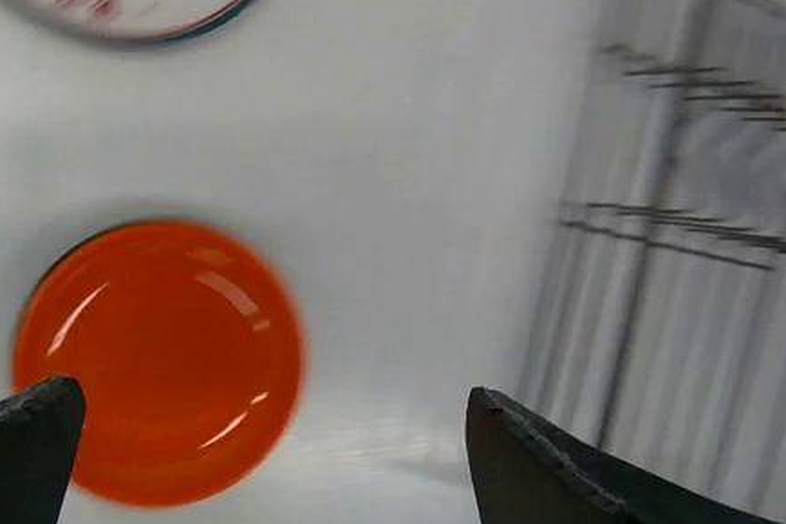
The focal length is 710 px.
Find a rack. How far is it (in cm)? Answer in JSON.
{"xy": [701, 347], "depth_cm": 53.2}
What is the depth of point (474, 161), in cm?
43.3
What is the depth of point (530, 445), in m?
0.107
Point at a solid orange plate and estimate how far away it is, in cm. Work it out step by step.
Position in the image: (172, 322)
Edge pixels: (91, 241), (237, 480)
Size in the image = sqrt((237 - 91)^2 + (480 - 241)^2) = 280 px
Physical size: about 15.4 cm
Depth = focal length * physical size / size in the image = 710 * 15.4 / 280 = 39.0 cm
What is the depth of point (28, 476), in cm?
12.4
